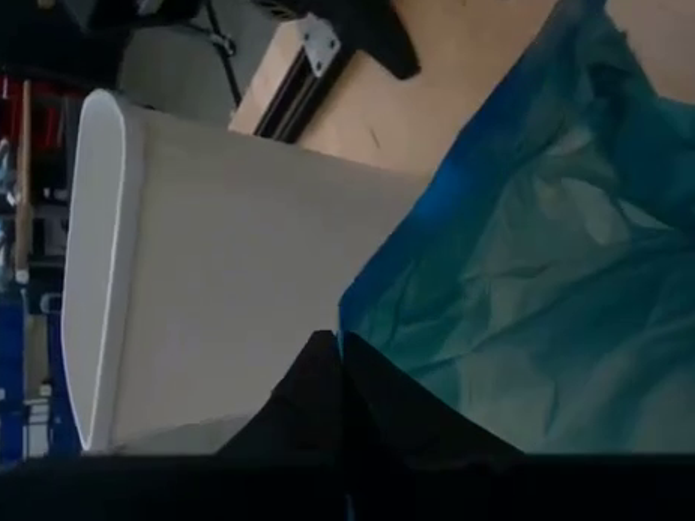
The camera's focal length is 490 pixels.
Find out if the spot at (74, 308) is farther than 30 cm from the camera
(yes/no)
yes
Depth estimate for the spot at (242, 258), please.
~28.7 cm
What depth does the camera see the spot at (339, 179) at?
~33.5 cm
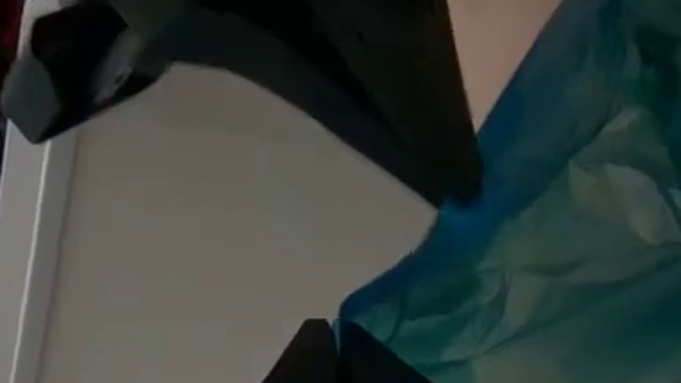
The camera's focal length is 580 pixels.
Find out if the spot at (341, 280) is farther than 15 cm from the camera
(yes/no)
yes
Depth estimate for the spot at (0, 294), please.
~35.5 cm
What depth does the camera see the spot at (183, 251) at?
~26.7 cm
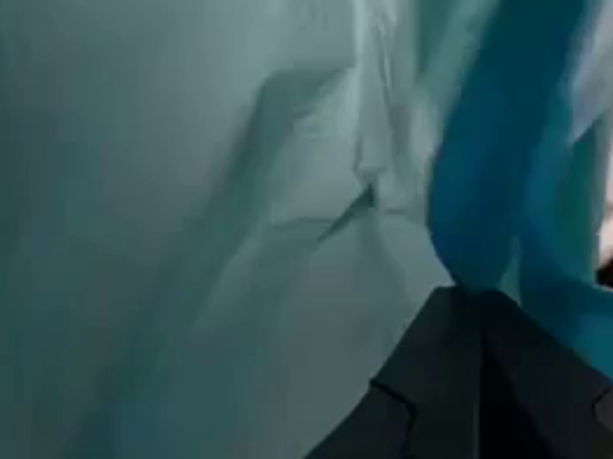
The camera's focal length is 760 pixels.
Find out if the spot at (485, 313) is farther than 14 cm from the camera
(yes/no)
no
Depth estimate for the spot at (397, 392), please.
~7.4 cm
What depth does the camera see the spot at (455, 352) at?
~8.2 cm
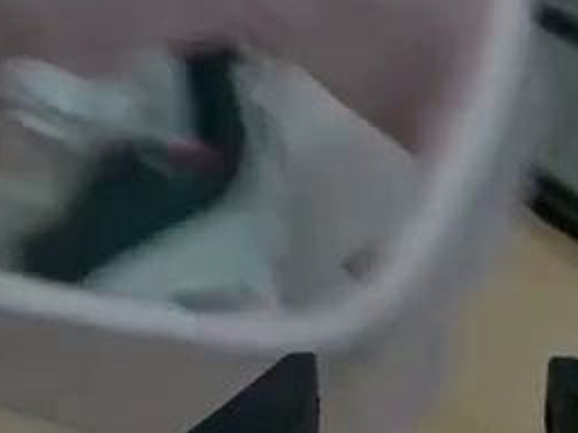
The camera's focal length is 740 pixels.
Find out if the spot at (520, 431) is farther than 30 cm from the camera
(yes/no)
yes
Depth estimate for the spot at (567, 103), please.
~161.7 cm
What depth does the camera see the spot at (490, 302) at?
~47.1 cm
